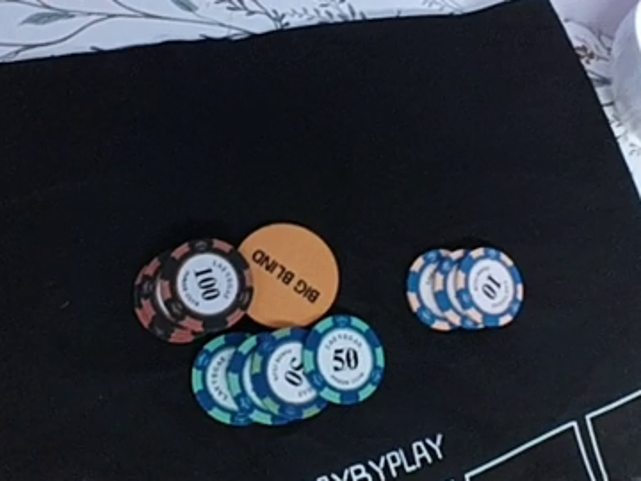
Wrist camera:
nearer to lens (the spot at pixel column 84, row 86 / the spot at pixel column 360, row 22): spot at pixel column 84, row 86
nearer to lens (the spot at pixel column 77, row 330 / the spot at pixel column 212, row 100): spot at pixel column 77, row 330
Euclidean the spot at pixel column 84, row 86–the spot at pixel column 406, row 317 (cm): 19
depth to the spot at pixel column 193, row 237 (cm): 27
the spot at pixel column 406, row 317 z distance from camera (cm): 28
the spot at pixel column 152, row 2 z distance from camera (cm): 30
